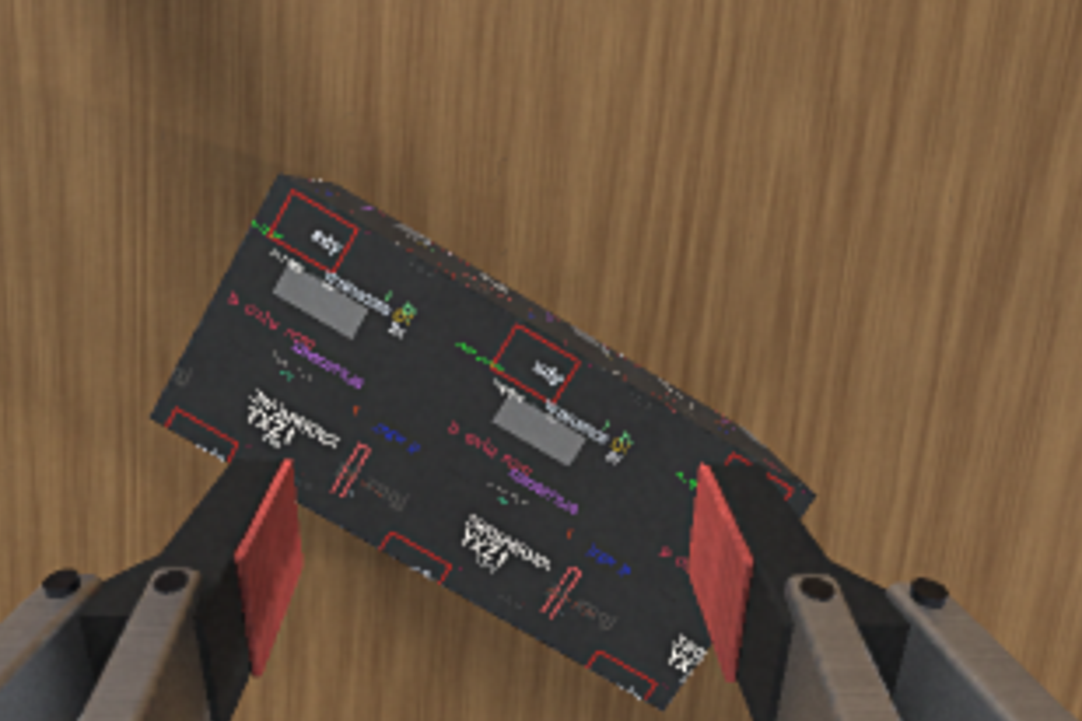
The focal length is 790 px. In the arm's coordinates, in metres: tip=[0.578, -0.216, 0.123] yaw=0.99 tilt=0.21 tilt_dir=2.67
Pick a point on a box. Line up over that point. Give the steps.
Box: pixel (463, 432)
Spot straight below the gripper: (502, 437)
Offset right in the picture ≈ -0.010 m
Offset up in the picture ≈ 0.001 m
Picture right, in the arm's axes = (cos(yaw), sin(yaw)) = (cos(0.99), sin(0.99)) = (0.549, 0.836)
Picture up, in the arm's axes = (-sin(yaw), cos(yaw)) = (-0.836, 0.549)
Move = offset right × picture right + offset up × picture up = -0.010 × (0.549, 0.836) + 0.001 × (-0.836, 0.549) = (-0.006, -0.008) m
Target = tip + move = (0.578, -0.216) + (-0.006, -0.008) = (0.572, -0.224) m
Distance to move = √((-0.006)² + (-0.008)²) = 0.010 m
Lined up to begin with (within 0.02 m)? 0.010 < 0.02, so yes
